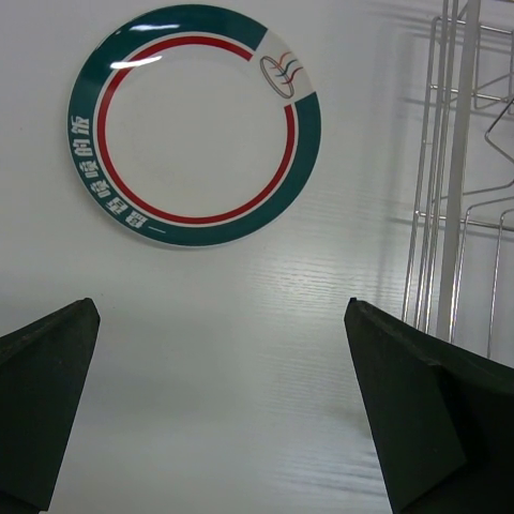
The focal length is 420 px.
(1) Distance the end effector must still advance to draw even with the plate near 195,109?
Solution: 9.2 in
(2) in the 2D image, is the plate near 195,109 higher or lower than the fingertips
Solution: Higher
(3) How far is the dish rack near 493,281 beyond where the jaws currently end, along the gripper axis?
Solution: 5.0 in
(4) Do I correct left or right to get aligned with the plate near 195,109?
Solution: Left
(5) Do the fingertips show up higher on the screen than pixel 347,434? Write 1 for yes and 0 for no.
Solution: 1
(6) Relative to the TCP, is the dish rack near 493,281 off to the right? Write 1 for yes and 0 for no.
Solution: 1
